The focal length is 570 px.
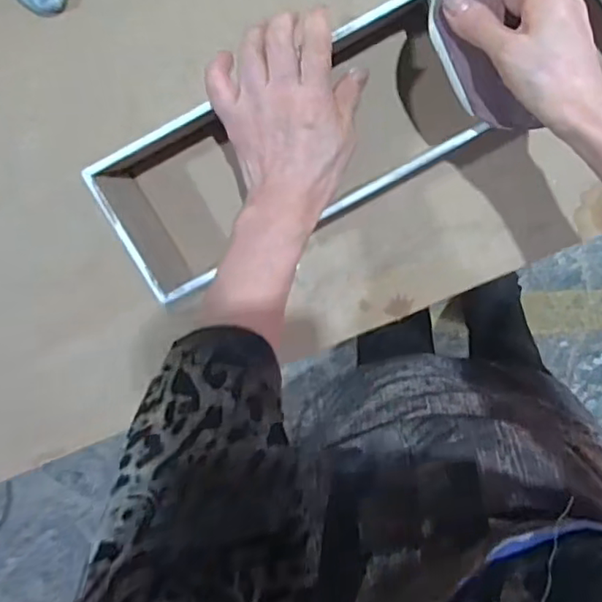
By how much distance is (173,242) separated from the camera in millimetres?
457

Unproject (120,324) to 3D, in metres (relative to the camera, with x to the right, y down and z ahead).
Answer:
(-0.134, 0.013, 0.489)

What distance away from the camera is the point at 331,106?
35.2cm

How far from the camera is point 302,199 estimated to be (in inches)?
14.10

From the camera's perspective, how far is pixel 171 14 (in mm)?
420

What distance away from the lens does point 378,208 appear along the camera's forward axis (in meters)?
0.44

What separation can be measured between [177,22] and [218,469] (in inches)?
12.46

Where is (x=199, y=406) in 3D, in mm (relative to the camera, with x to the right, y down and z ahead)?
(-45, 47, 301)

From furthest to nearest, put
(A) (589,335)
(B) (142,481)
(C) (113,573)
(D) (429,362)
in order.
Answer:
(A) (589,335)
(D) (429,362)
(B) (142,481)
(C) (113,573)

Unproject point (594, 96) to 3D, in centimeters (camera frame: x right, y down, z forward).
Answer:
(15.5, -10.7, 26.7)

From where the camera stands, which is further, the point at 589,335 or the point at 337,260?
the point at 589,335

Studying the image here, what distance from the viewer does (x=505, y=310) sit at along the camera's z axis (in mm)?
997

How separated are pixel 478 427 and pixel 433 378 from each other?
0.15 metres

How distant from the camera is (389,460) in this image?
0.51m

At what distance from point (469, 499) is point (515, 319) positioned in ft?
2.03

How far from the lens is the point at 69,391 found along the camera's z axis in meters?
0.51

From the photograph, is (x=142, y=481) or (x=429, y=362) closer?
(x=142, y=481)

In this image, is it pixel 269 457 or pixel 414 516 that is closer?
pixel 269 457

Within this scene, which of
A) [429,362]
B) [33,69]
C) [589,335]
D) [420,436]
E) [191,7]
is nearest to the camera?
[191,7]

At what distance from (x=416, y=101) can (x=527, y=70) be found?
0.13 metres

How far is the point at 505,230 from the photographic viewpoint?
0.43 metres

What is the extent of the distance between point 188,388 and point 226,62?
0.655 feet

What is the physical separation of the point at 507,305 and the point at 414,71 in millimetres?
707
